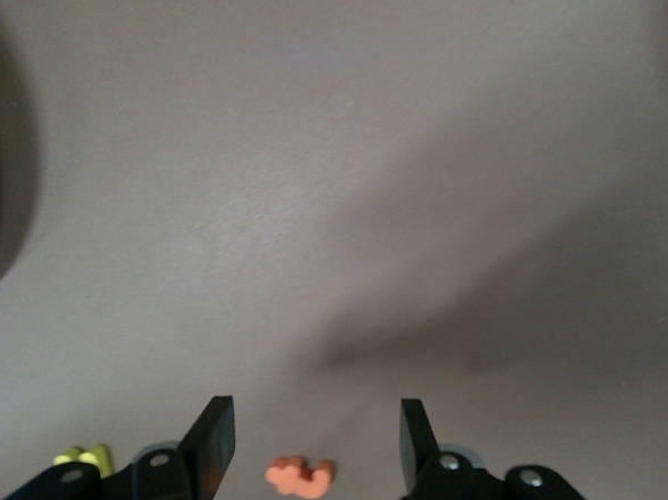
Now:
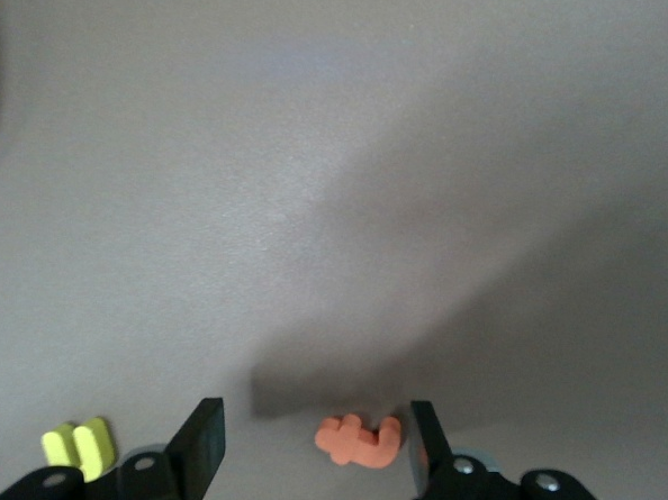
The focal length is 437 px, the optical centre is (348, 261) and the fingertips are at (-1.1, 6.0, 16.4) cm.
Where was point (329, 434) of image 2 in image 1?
[276, 471]
